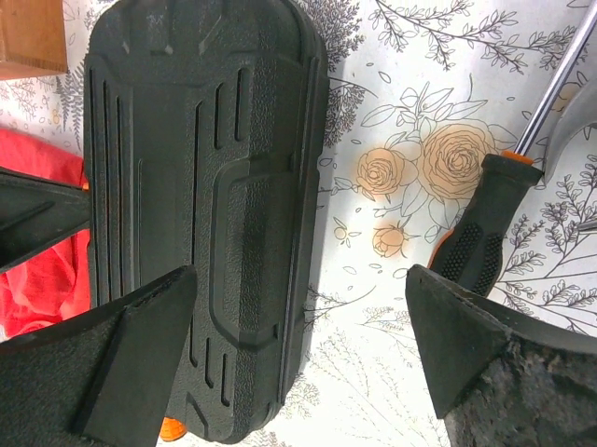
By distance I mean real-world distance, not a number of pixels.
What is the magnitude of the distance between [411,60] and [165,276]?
0.159 meters

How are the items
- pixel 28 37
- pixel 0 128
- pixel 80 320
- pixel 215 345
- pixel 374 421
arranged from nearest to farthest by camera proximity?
pixel 80 320 < pixel 215 345 < pixel 374 421 < pixel 28 37 < pixel 0 128

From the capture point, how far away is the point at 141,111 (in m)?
0.191

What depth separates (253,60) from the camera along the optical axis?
0.155 meters

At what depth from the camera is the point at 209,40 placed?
0.535ft

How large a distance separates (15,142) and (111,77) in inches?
9.41

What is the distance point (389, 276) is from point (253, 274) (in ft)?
0.270

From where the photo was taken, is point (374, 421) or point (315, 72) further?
point (374, 421)

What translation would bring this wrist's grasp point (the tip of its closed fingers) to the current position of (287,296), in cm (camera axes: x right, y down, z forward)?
(-0.7, 1.9, 4.9)

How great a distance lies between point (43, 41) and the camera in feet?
0.994

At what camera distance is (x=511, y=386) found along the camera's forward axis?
0.241ft

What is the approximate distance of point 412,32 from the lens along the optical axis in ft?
0.608

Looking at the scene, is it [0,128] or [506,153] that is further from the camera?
[0,128]

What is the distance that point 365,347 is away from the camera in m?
0.228

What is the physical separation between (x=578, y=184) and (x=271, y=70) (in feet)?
0.480

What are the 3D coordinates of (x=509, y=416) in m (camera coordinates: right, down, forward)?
(0.043, 0.039, 0.074)

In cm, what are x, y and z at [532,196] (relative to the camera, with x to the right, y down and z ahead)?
(11.0, -1.5, 17.2)

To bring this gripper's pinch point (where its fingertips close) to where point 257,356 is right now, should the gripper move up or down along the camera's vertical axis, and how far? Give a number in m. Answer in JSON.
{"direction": "down", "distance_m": 0.048}

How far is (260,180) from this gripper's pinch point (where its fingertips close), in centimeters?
4.8

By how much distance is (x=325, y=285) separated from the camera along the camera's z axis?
0.767 ft

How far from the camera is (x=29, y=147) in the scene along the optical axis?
34.5 centimetres

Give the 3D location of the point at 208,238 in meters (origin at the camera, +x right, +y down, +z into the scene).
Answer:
(-0.047, 0.006, 0.185)

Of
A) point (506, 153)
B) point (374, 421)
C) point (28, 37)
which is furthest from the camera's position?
point (28, 37)

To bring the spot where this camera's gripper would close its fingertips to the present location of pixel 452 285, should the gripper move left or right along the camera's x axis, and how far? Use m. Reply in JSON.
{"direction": "right", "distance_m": 0.049}

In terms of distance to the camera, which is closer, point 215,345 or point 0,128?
point 215,345

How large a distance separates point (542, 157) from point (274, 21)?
0.135 meters

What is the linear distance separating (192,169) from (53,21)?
249 mm
